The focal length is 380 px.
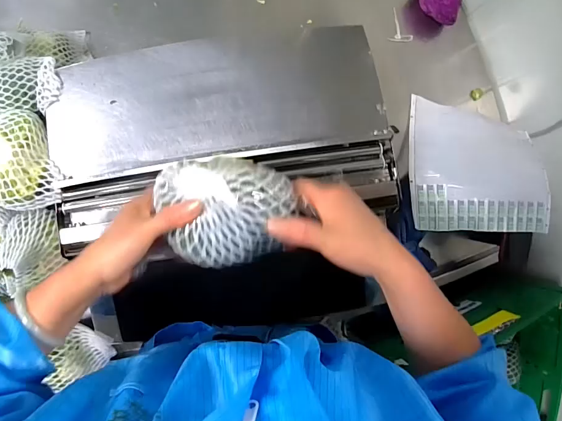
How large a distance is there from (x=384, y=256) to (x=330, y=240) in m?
0.056

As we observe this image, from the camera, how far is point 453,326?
0.349m

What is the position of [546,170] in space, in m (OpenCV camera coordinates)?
(0.508, -0.072, 0.574)

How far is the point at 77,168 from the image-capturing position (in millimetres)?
456

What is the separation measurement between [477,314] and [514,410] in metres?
0.419

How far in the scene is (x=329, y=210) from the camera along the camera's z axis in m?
0.333

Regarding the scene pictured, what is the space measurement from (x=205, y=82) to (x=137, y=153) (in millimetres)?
135

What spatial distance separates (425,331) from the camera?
1.127 ft

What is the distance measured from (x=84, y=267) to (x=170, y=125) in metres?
0.245

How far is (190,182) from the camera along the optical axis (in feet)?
1.038

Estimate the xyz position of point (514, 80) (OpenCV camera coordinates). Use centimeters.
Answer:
(56.7, -29.0, 72.0)

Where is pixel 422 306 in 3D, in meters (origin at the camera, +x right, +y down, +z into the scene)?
(0.143, 0.091, 0.344)

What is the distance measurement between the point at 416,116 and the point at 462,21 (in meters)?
0.314

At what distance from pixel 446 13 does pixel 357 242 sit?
628mm

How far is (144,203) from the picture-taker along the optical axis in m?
0.346

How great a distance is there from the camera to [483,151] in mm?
648

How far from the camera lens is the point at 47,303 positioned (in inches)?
11.35

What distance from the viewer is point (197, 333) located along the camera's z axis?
493mm
